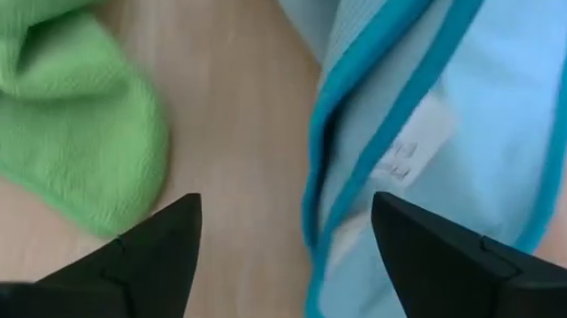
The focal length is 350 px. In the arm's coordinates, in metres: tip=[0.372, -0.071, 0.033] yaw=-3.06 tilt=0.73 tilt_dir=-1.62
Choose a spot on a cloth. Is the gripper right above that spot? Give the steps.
Cloth: at (497, 33)
Where the gripper would land: (271, 229)
Gap right in the image ≈ 0.120 m
Gap up in the image ≈ 0.101 m
Image right, in the arm's axes = (cos(yaw), sin(yaw)) = (cos(-3.06), sin(-3.06)) = (-0.997, -0.082)
Image up, in the arm's axes = (-sin(yaw), cos(yaw)) = (0.082, -0.997)
Move = gap right · image right + gap up · image up = 0.120 · (-0.997, -0.082) + 0.101 · (0.082, -0.997) = (-0.111, -0.111) m
Goal = tip + move = (0.372, -0.071) + (-0.111, -0.111) = (0.261, -0.182) m
Distance to move = √((-0.111)² + (-0.111)²) = 0.157 m
Lined up (within 0.02 m)? 0.157 ≥ 0.02, so no
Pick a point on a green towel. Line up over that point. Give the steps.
Green towel: at (29, 96)
Where the gripper would land: (271, 229)
Gap right in the image ≈ -0.095 m
Gap up in the image ≈ 0.046 m
Image right, in the arm's axes = (cos(yaw), sin(yaw)) = (cos(-3.06), sin(-3.06)) = (-0.997, -0.082)
Image up, in the arm's axes = (-sin(yaw), cos(yaw)) = (0.082, -0.997)
Move = gap right · image right + gap up · image up = -0.095 · (-0.997, -0.082) + 0.046 · (0.082, -0.997) = (0.098, -0.038) m
Goal = tip + move = (0.372, -0.071) + (0.098, -0.038) = (0.470, -0.109) m
Distance to move = √(0.098² + (-0.038)²) = 0.105 m
Lined up before moving (within 0.02 m)? 0.105 ≥ 0.02, so no
